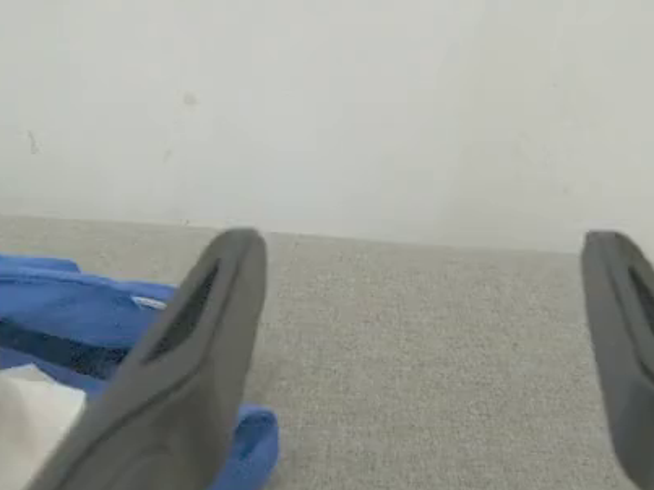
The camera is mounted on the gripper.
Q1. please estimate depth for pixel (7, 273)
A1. 32.9 cm.

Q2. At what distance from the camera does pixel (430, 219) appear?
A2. 70.1 cm.

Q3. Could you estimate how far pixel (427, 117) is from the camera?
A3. 65.4 cm.

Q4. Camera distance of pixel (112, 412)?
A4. 8.5 cm.

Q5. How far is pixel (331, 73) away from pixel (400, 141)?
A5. 8.1 cm.

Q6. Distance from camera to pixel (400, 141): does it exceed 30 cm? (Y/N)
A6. Y.

